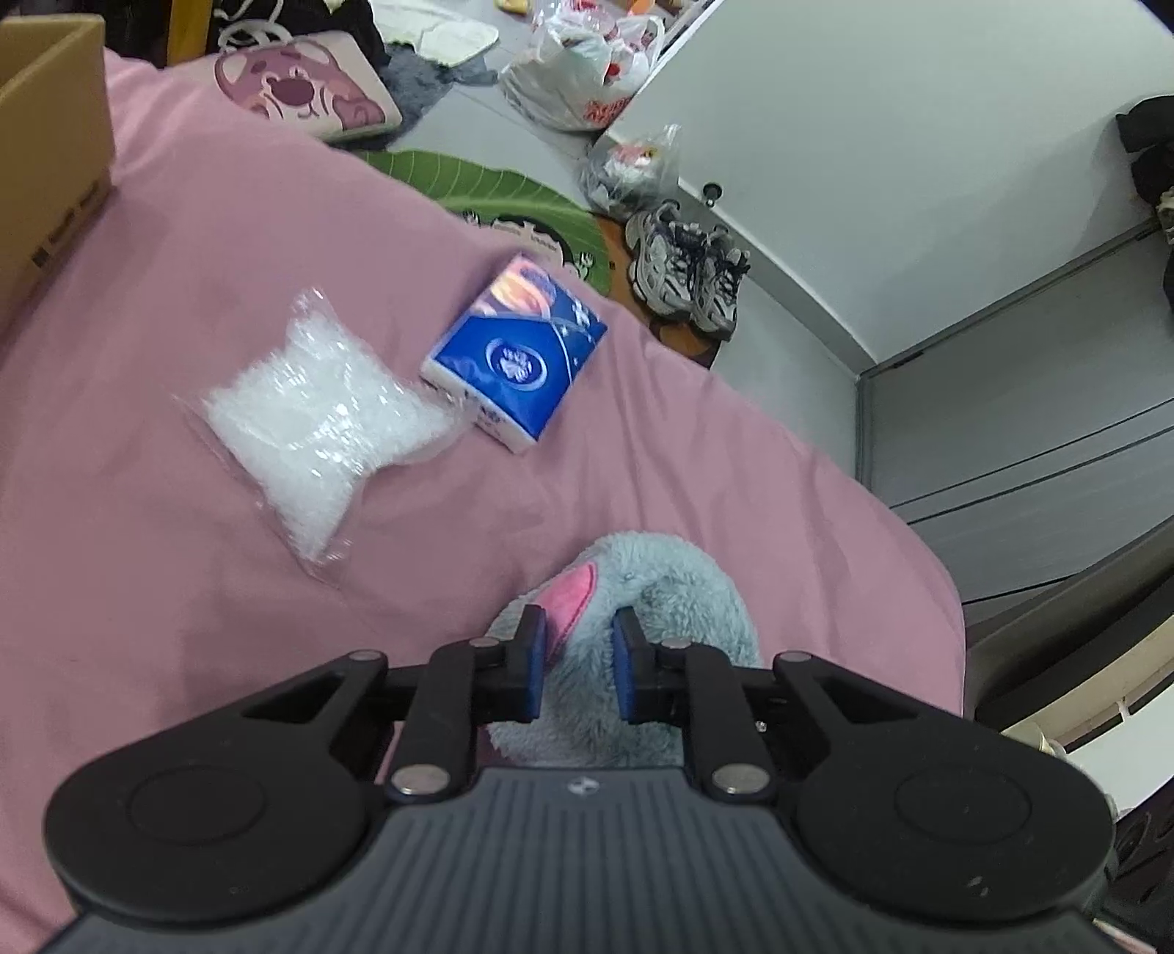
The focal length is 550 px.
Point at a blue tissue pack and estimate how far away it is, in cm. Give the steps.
Position in the image: (519, 346)
Endpoints: (467, 309), (566, 391)
Span in pixels = √((566 - 467)² + (391 - 309)²) = 129 px
Actual span ≈ 4.9 cm
Depth = focal length × actual span / span in pixels = 550 × 4.9 / 129 = 20.9 cm
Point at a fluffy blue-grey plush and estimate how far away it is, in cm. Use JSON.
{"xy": [679, 594], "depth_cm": 14.9}
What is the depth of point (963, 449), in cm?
90.6
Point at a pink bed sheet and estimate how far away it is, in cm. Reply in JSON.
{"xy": [152, 601], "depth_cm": 12.7}
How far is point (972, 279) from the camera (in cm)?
91.3
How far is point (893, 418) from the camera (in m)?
1.130
